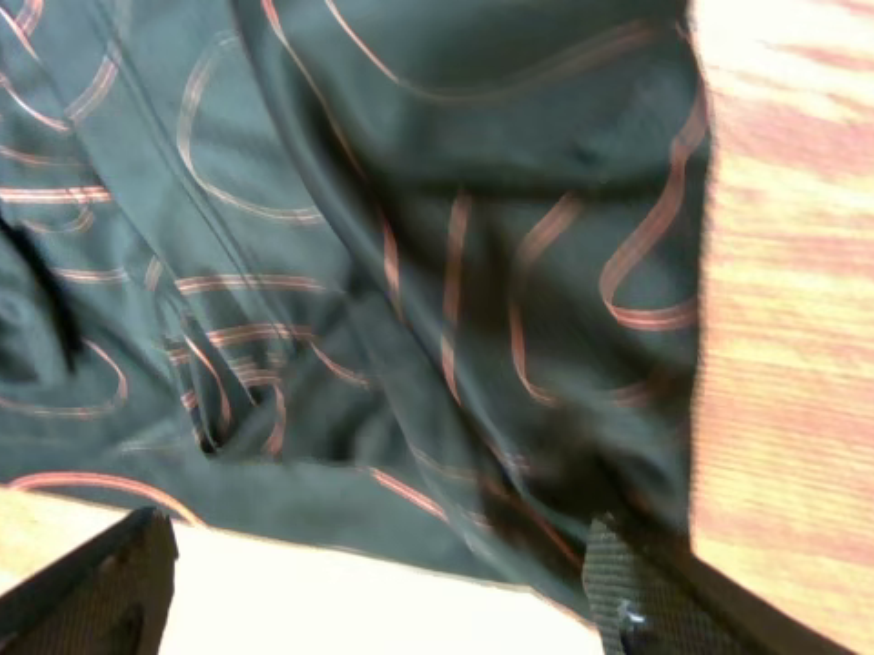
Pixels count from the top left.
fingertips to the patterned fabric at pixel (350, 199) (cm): 7.8
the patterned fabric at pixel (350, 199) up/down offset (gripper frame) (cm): up 4.0
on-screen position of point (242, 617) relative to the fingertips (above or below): below
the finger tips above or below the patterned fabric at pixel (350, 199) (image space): below
